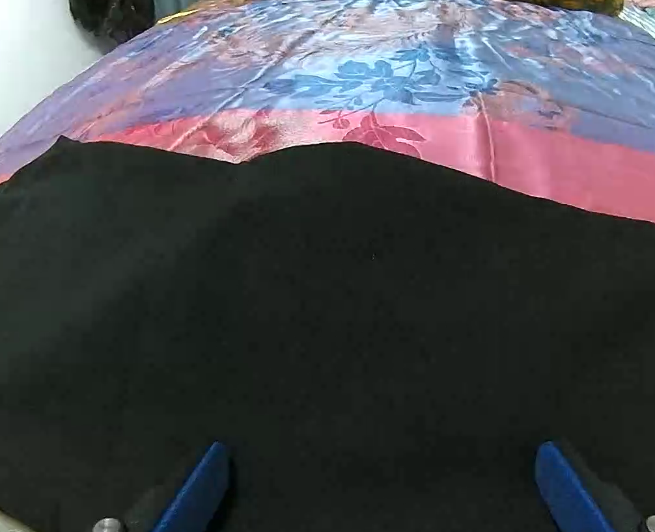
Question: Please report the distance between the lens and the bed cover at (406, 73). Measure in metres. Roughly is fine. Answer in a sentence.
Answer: The depth is 0.33 metres.

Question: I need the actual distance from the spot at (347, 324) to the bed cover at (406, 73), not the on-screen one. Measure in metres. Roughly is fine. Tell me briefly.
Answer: ~0.29 metres

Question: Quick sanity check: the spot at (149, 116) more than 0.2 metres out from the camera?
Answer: Yes

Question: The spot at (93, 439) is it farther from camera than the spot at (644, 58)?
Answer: No

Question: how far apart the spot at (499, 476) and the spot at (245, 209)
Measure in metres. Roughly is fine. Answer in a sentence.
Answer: My estimate is 0.13 metres.

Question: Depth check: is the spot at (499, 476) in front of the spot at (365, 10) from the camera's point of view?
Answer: Yes

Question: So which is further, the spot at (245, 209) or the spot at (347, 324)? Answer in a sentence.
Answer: The more distant is the spot at (245, 209).

